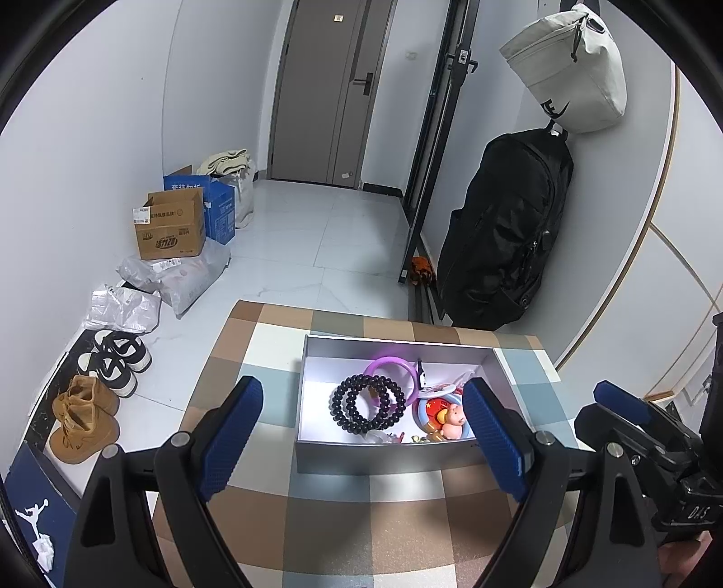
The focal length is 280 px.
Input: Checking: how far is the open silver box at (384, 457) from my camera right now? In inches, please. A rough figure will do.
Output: I'd say 7 inches.
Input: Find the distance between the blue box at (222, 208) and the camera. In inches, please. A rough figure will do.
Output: Approximately 42 inches.
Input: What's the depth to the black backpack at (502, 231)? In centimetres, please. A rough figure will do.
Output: The depth is 44 centimetres.
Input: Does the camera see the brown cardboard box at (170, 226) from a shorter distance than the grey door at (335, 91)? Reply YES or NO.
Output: YES
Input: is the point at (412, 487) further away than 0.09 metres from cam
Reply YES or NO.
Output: YES
